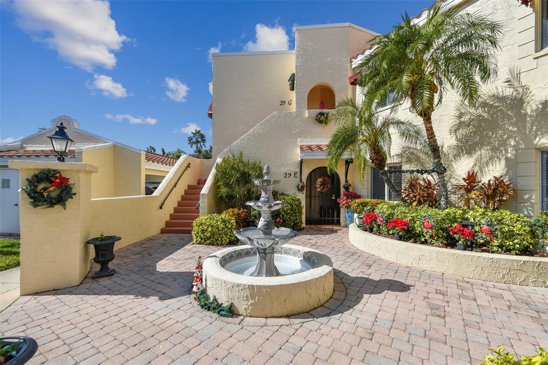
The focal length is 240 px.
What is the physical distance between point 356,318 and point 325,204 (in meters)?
9.09

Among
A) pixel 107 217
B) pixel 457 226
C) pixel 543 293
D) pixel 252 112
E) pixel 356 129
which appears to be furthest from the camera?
pixel 252 112

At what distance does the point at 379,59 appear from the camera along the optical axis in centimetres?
711

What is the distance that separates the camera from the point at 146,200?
9047mm

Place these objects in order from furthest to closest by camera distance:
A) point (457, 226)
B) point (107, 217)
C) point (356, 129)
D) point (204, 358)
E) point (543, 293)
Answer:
point (356, 129) → point (107, 217) → point (457, 226) → point (543, 293) → point (204, 358)

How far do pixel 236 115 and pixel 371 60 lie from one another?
951 centimetres

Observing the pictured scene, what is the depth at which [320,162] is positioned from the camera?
11.3m

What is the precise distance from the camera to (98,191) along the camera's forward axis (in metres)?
10.9

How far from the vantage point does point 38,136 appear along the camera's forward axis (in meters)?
12.6

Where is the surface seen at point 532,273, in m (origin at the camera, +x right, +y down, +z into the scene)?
(5.48, 1.94, 5.05)

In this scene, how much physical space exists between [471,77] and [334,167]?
15.8 ft

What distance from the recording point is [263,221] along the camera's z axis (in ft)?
16.2

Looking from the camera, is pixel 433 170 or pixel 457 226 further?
pixel 433 170

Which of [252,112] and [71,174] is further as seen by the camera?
[252,112]

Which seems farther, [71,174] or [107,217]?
[107,217]

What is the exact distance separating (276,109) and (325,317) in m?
13.4

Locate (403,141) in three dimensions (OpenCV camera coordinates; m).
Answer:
(5.30, -1.67, 9.71)

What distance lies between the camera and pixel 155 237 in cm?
909

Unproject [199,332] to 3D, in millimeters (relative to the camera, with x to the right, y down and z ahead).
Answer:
(-1093, 2205, 3504)

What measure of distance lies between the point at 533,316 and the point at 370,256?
340cm

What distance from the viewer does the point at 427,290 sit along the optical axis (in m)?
4.82

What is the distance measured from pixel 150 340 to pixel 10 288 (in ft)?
14.3

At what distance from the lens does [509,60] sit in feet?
22.9
